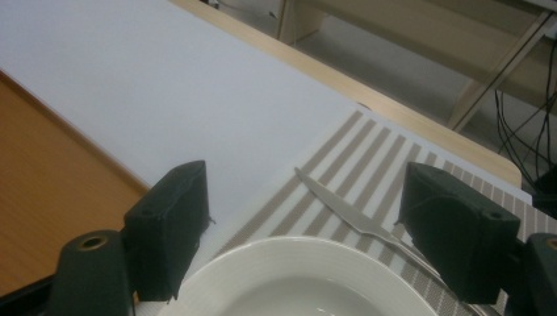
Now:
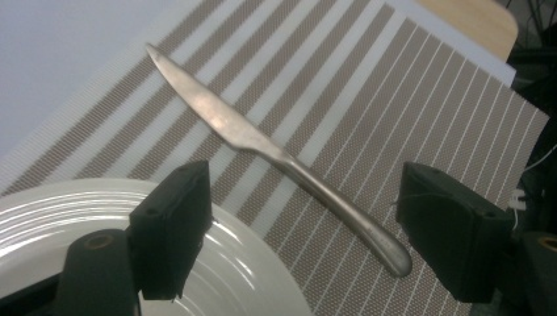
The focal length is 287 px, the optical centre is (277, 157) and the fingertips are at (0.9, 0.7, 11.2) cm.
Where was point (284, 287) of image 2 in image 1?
out of view
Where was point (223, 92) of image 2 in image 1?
[345, 197]
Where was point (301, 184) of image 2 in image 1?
[408, 260]
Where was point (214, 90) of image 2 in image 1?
[339, 195]
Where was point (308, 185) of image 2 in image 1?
[413, 260]
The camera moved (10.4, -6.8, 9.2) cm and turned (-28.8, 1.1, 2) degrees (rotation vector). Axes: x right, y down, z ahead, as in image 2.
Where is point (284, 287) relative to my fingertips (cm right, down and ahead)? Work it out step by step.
Match in image 1: out of view, so can't triangulate
Estimated depth ≈ 14.5 cm
Right of the camera = (x − centre x) × depth ÷ focal length = (284 − 277) × 14.5 ÷ 287 = 0.4 cm
Down from the camera = (y − centre y) × depth ÷ focal length = (287 − 157) × 14.5 ÷ 287 = 6.6 cm
From the fingertips = (right, down, depth) − fingertips = (0.4, 6.6, 14.5) − (0.9, 0.7, 11.2) = (-0.5, 5.9, 3.3) cm
Between the fingers? no
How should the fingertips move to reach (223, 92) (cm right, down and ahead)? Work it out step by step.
Match in image 1: (345, 197)
Lens distortion: small
Without the rotation = (345, 197) rotated by (28.8, -1.1, -2) degrees = (342, 45)
Disparity in x = 342 − 223 = 119 px
Pixels from centre = 342 − 277 = 65 px
Depth = (focal length × move right − pixels from centre × move ahead) ÷ disparity = (287 × 10.4 − 65 × 9.2) ÷ 119 = (2984.8 − 598) ÷ 119 = 2386.8 ÷ 119 = 20.1 cm
Right of the camera = (x − centre x) × depth ÷ focal length = (223 − 277) × 20.1 ÷ 287 = -3.8 cm
Down from the camera = (y − centre y) × depth ÷ focal length = (92 − 157) × 20.1 ÷ 287 = -4.6 cm
From the fingertips = (right, down, depth) − fingertips = (-3.8, -4.6, 20.1) − (0.9, 0.7, 11.2) = (-4.7, -5.3, 8.9) cm
Between the fingers? no
